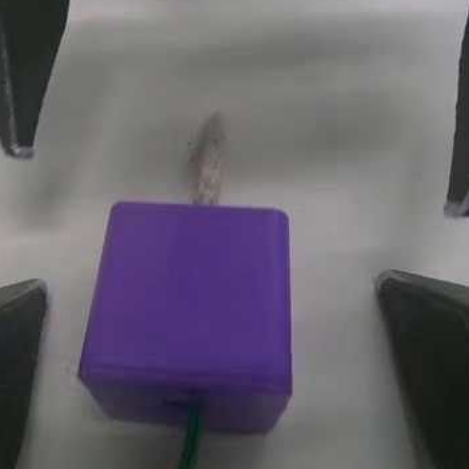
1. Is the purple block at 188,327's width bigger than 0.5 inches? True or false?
true
